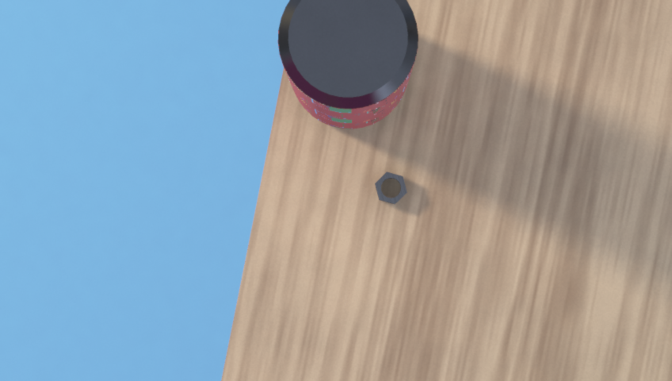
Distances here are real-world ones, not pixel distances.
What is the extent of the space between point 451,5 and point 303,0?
14.9cm

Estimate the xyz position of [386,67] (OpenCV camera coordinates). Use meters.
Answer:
(0.019, -0.046, 0.702)

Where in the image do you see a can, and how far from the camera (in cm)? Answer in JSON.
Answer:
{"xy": [348, 57], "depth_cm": 70.2}

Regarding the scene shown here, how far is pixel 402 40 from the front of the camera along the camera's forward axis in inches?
27.64

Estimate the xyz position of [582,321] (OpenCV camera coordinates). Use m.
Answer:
(0.109, 0.058, 0.832)

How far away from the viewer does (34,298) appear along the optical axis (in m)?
1.546

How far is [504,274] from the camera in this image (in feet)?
2.733

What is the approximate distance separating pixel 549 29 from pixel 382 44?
15.6 cm

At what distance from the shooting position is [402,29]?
0.702m

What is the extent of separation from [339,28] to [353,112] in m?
0.038

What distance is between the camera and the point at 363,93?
70.2cm

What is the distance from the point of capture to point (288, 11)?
705 millimetres

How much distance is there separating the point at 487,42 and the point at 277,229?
12.6cm

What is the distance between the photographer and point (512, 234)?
833 mm

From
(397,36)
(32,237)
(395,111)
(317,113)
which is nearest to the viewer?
(397,36)

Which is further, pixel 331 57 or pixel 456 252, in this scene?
pixel 456 252

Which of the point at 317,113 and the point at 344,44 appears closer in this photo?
the point at 344,44

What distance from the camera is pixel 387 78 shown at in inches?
27.62
